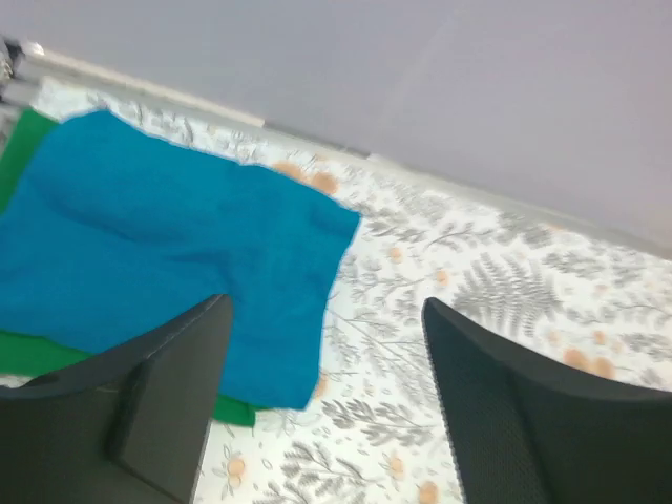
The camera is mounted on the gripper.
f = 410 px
Is the blue cloth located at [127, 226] left or right of the gripper, and by how much? Use a full sentence. The left-right offset of the blue cloth with respect to the end effector is 15.0 centimeters left.
What is the forward (approach-axis) distance from the jaw tips to the blue cloth? Use a full sentence. To be level with the blue cloth, the gripper must still advance 13.1 centimeters.
